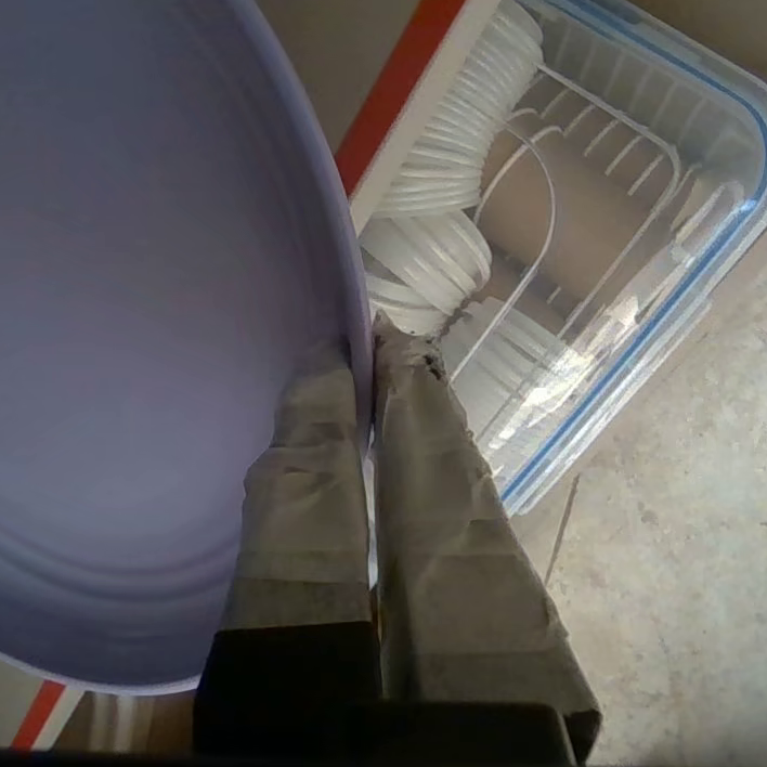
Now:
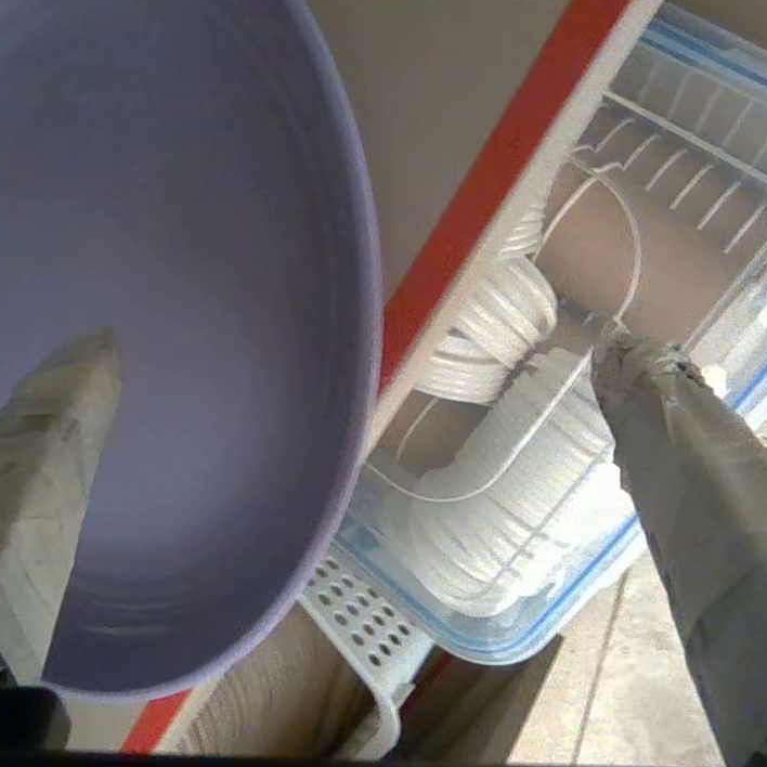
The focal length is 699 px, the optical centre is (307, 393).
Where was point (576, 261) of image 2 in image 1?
[512, 220]
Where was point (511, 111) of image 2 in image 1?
[384, 73]
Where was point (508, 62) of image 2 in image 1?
[383, 32]
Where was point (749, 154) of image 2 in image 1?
[649, 119]
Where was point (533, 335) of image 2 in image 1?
[469, 285]
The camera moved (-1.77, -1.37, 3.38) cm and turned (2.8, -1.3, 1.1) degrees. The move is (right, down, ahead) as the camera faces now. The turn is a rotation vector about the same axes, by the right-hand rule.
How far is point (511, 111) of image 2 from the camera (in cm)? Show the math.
In image 1: (384, 73)
Lens distortion: small
Without the rotation = (384, 73) rotated by (-2.8, 1.3, -1.1) degrees = (393, 111)
Disparity in x = 393 - 511 = -118 px
Pixels from centre = 393 - 307 = 86 px
Depth = (focal length * move right - pixels from centre * move ahead) / disparity = (699 * (-1.77) - 86 * 3.38) / (-118) = (-1237.23 - 290.68) / (-118) = -1527.91 / (-118) = 12.9 cm
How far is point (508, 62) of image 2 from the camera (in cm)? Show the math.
In image 1: (383, 32)
Lens distortion: small
Without the rotation = (383, 32) rotated by (-2.8, 1.3, -1.1) degrees = (391, 72)
Disparity in x = 391 - 508 = -117 px
Pixels from centre = 391 - 307 = 84 px
Depth = (focal length * move right - pixels from centre * move ahead) / disparity = (699 * (-1.77) - 84 * 3.38) / (-117) = (-1237.23 - 283.92) / (-117) = -1521.15 / (-117) = 13.0 cm
